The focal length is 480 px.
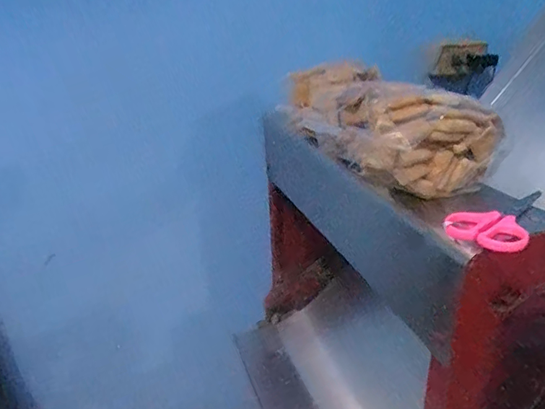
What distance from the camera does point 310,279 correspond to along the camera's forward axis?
1.00 metres

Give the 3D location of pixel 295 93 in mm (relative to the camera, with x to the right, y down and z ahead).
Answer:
(31, -151, 652)

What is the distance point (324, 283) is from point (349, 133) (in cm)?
52.4

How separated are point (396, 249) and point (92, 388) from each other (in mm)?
949

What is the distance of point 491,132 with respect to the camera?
0.46m

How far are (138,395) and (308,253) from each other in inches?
28.75

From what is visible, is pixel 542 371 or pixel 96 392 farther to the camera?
pixel 96 392

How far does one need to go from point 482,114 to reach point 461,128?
0.134 ft

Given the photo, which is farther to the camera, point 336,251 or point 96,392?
point 96,392

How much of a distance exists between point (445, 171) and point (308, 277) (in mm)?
575

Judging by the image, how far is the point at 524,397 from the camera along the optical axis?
533 mm

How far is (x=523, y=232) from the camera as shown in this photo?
390 millimetres

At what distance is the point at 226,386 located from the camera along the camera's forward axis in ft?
4.33

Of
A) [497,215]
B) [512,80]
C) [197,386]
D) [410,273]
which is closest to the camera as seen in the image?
[497,215]

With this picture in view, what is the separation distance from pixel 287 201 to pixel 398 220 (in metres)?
0.22

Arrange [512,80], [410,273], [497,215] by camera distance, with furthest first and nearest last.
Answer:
1. [410,273]
2. [512,80]
3. [497,215]

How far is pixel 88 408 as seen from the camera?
1.35m

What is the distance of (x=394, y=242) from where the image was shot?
953 millimetres

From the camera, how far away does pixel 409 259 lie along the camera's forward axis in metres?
0.96

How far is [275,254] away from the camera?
0.99 metres

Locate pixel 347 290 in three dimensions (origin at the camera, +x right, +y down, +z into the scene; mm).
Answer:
(157, 180, 1006)

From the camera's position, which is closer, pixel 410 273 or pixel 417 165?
pixel 417 165

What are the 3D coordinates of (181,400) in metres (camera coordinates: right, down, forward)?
(-0.255, 0.550, 1.342)
